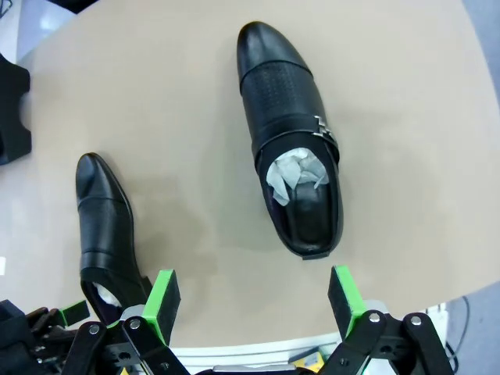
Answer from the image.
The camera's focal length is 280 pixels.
how wide would u say the glossy black shoe seen at 280,94 is
In m, please.
The real-world width of the glossy black shoe seen at 280,94 is close to 0.074 m.
